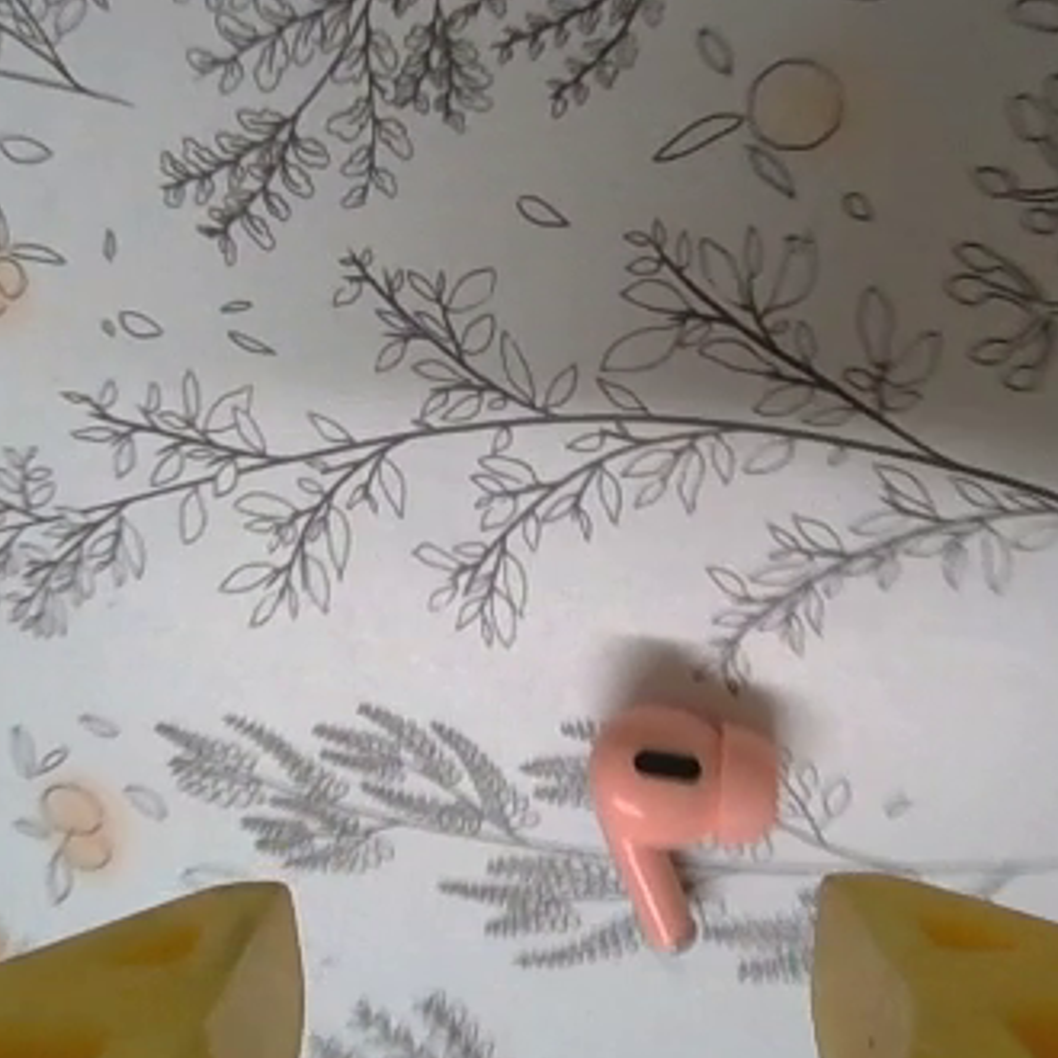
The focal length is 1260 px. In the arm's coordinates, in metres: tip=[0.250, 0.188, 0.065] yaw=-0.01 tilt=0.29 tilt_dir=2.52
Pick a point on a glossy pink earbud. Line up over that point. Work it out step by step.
Glossy pink earbud: pixel (678, 780)
Going straight down, the gripper lands at: (663, 644)
Offset right in the image: about 0.004 m
Offset up in the image: about -0.010 m
Image right, in the arm's axes = (cos(yaw), sin(yaw)) = (cos(-0.01), sin(-0.01)) = (1.000, -0.010)
Image up, in the arm's axes = (-sin(yaw), cos(yaw)) = (0.010, 1.000)
Move = offset right * image right + offset up * image up = 0.004 * (1.000, -0.010) + (-0.010) * (0.010, 1.000) = (0.004, -0.010) m
Goal = tip + move = (0.250, 0.188) + (0.004, -0.010) = (0.254, 0.178) m
Distance to move = sqrt(0.004^2 + (-0.010)^2) = 0.011 m
Lined up to begin with (within 0.02 m)? 0.011 < 0.02, so yes
